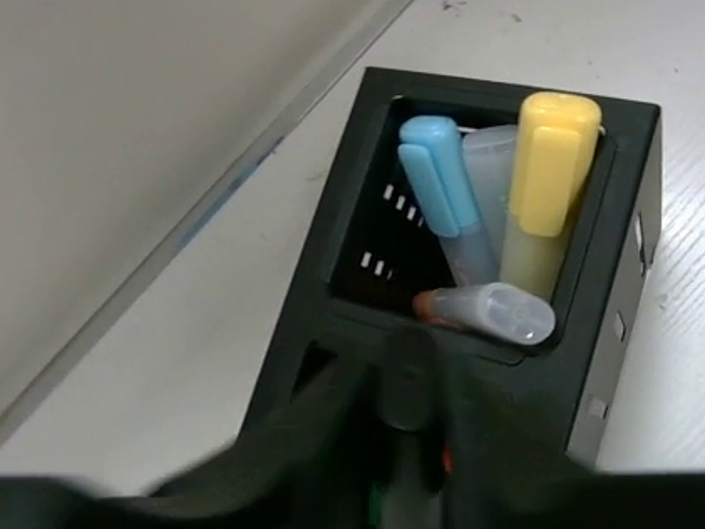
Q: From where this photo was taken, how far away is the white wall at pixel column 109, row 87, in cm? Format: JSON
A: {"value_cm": 35.6}
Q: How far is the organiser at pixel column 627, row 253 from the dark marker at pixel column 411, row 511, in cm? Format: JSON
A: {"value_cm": 11.6}
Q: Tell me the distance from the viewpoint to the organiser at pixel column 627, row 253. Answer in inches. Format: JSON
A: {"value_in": 8.1}
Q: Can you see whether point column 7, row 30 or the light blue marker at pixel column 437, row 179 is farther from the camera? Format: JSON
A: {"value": "point column 7, row 30"}
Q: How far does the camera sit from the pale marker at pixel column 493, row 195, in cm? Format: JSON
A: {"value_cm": 22.9}
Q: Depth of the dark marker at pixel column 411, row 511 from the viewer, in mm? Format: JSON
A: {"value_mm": 136}
